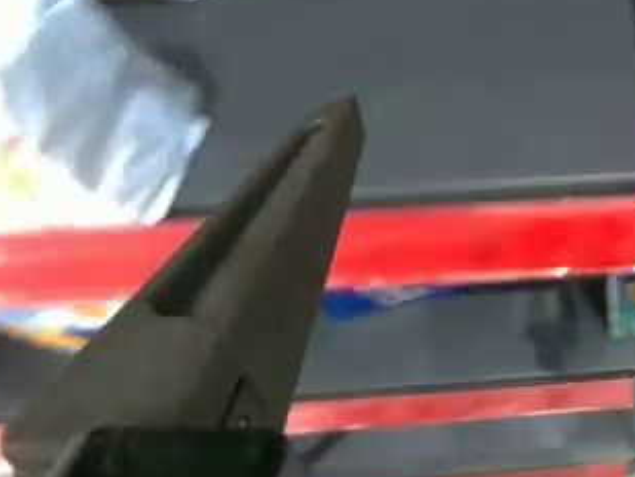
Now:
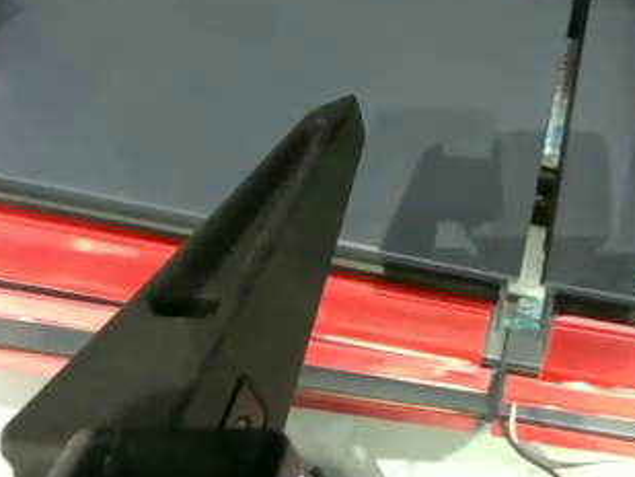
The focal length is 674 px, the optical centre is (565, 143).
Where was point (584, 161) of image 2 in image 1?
out of view
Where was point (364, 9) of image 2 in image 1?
[473, 17]
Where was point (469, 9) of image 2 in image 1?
out of view
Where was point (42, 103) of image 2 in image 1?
[258, 141]
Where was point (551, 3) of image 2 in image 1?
out of view
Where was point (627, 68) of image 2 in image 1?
out of view
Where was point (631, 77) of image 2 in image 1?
out of view
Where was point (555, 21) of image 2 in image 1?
out of view
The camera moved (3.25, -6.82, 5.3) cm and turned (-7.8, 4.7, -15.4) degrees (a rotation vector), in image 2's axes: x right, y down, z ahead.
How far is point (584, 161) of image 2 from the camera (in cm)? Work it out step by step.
Match in image 1: out of view, so can't triangulate
Depth by eye ≈ 26.1 cm
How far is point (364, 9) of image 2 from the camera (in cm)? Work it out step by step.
Match in image 1: (473, 17)
Lens distortion: small
With the camera's turn undone = (473, 17) rotated by (7.8, -4.7, 15.4) degrees = (463, -111)
Shift in y = -111 − 9 = -120 px
Pixels from centre = -111 − 143 = -254 px
Depth = (focal length × move down − pixels from centre × move ahead) / shift = (674 × (-6.82) − (-254) × 5.3) / (-120) = (-4596.68 − (-1346.2)) / (-120) = -3250.48 / (-120) = 27.1 cm
